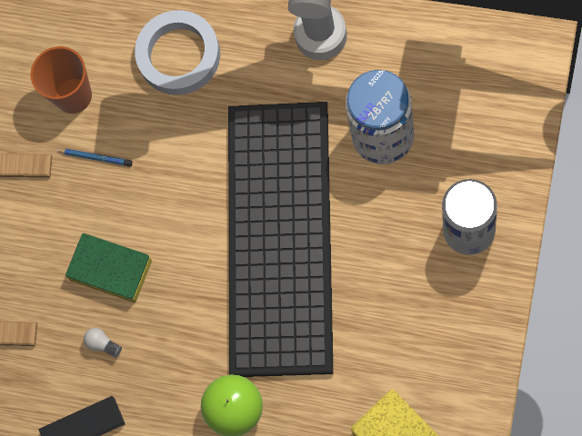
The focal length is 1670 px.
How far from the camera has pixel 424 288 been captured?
210.7cm

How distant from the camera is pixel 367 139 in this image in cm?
205.9

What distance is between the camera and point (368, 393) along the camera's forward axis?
6.818ft

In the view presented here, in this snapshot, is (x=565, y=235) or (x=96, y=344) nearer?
(x=96, y=344)

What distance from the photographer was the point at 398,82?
2.028 m

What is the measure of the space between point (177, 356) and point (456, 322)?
1.165 feet

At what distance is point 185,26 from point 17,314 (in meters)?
0.440

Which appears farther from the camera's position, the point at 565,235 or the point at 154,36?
the point at 565,235

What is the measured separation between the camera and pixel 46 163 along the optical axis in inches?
86.21

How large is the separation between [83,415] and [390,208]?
1.539 ft

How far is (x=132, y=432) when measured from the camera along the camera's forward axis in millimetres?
2094

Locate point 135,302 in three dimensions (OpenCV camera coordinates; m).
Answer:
(-0.199, 0.109, 2.139)

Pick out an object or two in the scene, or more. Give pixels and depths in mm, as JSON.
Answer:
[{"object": "jar", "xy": [380, 116], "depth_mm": 2018}, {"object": "block", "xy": [87, 421], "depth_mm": 2085}]

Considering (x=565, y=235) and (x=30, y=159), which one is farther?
(x=565, y=235)

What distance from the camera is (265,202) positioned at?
7.022ft

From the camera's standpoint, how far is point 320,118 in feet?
7.108

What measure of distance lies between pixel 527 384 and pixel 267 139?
2.958 ft

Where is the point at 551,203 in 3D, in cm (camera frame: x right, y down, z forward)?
(45.8, -2.6, 293.3)
